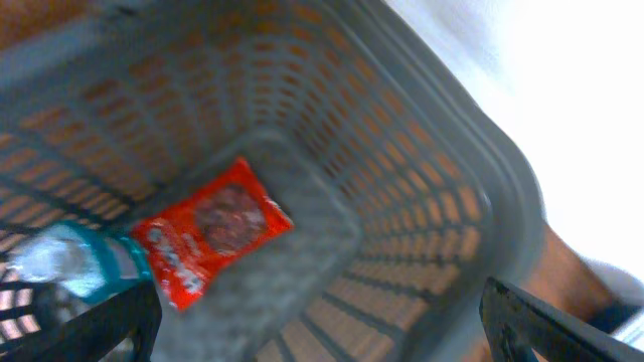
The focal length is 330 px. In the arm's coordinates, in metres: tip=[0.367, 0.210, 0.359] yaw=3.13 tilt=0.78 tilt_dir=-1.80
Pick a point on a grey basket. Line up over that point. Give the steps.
Grey basket: pixel (171, 85)
Going straight down, the gripper lands at: (264, 286)
Offset right in the picture ≈ -0.097 m
Offset up in the picture ≈ 0.164 m
Picture right, in the arm's axes = (cos(yaw), sin(yaw)) = (cos(3.13), sin(3.13)) = (-1.000, 0.012)
Picture up, in the arm's axes = (-sin(yaw), cos(yaw)) = (-0.012, -1.000)
Move = offset right * picture right + offset up * picture up = -0.097 * (-1.000, 0.012) + 0.164 * (-0.012, -1.000) = (0.095, -0.165) m
Goal = tip + move = (0.367, 0.210) + (0.095, -0.165) = (0.462, 0.045) m
Length of the move = sqrt(0.095^2 + (-0.165)^2) = 0.190 m
Lined up to begin with (within 0.02 m)? 0.190 >= 0.02, so no
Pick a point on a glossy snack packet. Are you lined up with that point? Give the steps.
Glossy snack packet: pixel (222, 222)
Going straight down, the gripper lands at: (264, 286)
Offset right in the picture ≈ -0.057 m
Offset up in the picture ≈ 0.075 m
Picture right, in the arm's axes = (cos(yaw), sin(yaw)) = (cos(3.13), sin(3.13)) = (-1.000, 0.012)
Picture up, in the arm's axes = (-sin(yaw), cos(yaw)) = (-0.012, -1.000)
Move = offset right * picture right + offset up * picture up = -0.057 * (-1.000, 0.012) + 0.075 * (-0.012, -1.000) = (0.056, -0.076) m
Goal = tip + move = (0.367, 0.210) + (0.056, -0.076) = (0.423, 0.134) m
Length of the move = sqrt(0.056^2 + (-0.076)^2) = 0.094 m
Lined up (within 0.02 m)? 0.094 >= 0.02, so no
